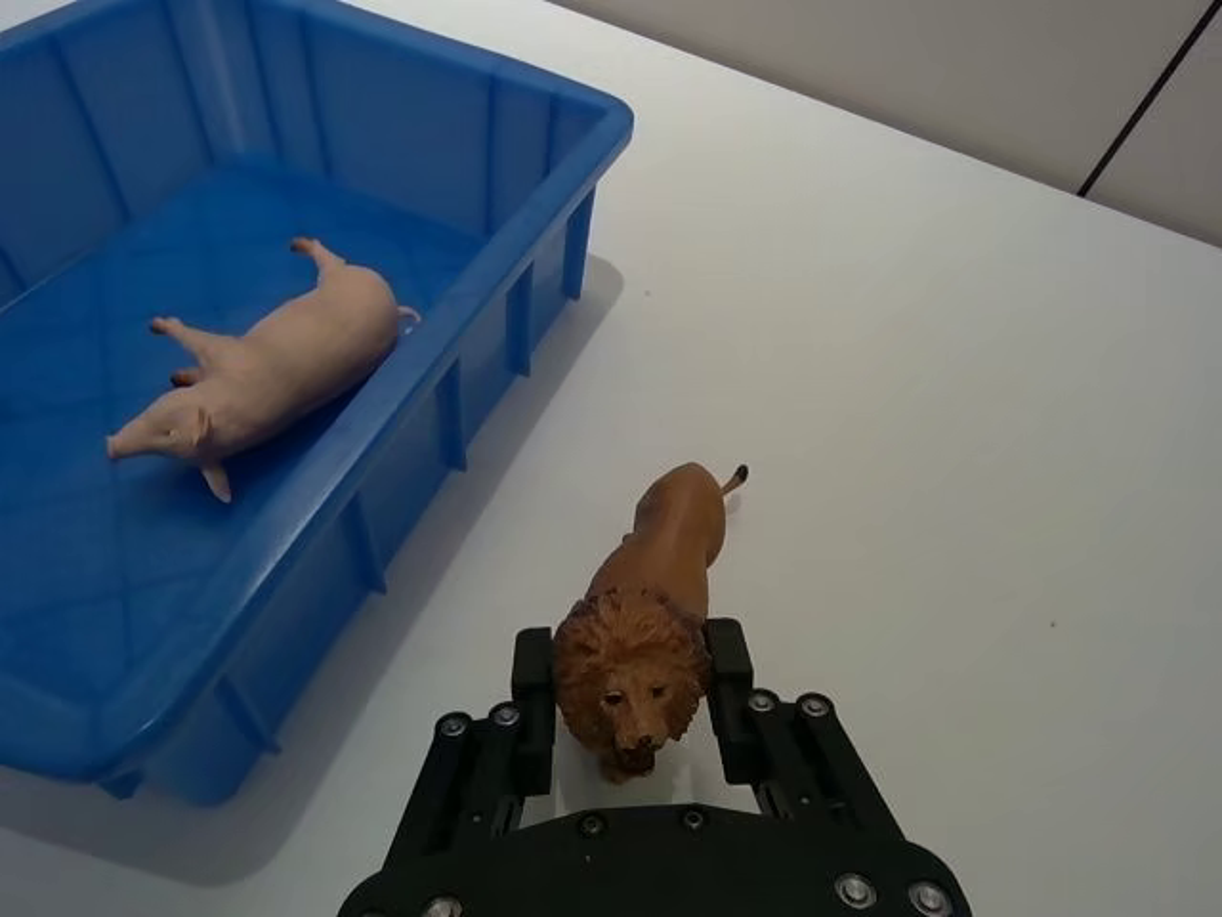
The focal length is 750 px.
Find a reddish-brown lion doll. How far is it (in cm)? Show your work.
Position in the image: (659, 554)
Edges: (610, 777), (663, 474)
Apparent size = √((663 − 610)² + (777 − 474)²) = 308 px
True size ≈ 7.5 cm
Depth = focal length × true size ÷ apparent size = 750 × 7.5 ÷ 308 = 18.3 cm
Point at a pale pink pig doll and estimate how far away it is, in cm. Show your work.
Position in the image: (270, 373)
Edges: (142, 454), (354, 263)
Apparent size = √((354 − 142)² + (454 − 263)²) = 285 px
True size ≈ 8.5 cm
Depth = focal length × true size ÷ apparent size = 750 × 8.5 ÷ 285 = 22.4 cm
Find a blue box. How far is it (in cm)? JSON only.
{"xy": [596, 140], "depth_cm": 23.4}
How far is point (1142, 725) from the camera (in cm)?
21.8
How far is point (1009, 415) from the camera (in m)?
0.291
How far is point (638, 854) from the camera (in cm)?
10.6
